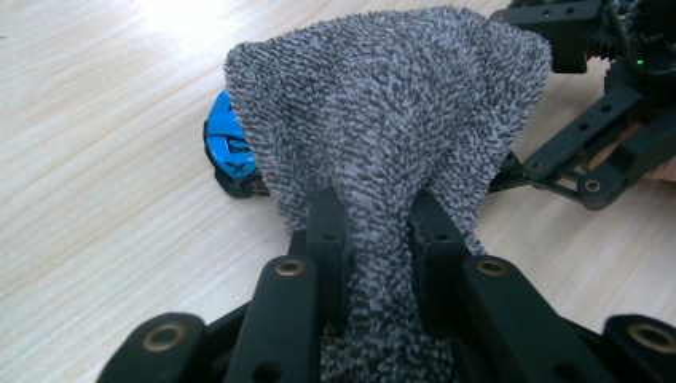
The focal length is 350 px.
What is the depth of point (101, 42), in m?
0.210
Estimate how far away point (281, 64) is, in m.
0.096
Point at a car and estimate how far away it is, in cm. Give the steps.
Location: (230, 150)
Edges: (211, 108), (246, 197)
Apparent size = √((246 − 211)² + (197 − 108)²) = 96 px
True size ≈ 5.1 cm
Distance from the camera = focal length × true size ÷ apparent size = 350 × 5.1 ÷ 96 = 18.6 cm
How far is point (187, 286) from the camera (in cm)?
16.3
